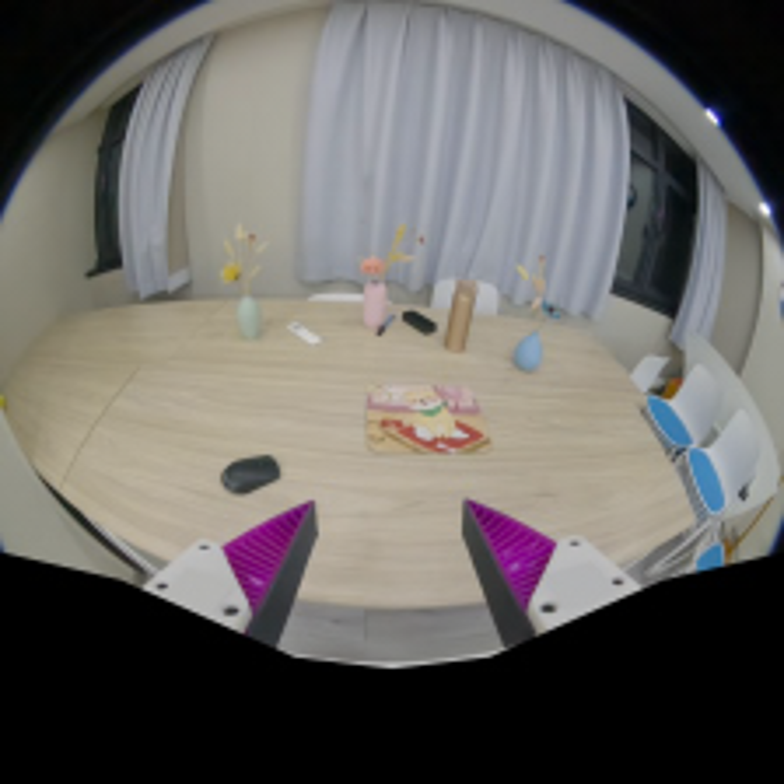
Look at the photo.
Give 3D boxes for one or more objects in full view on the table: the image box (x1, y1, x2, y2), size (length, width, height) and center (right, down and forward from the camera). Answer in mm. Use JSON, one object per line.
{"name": "black computer mouse", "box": [220, 455, 280, 494], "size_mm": [100, 55, 34], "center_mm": [-245, 147, 477]}

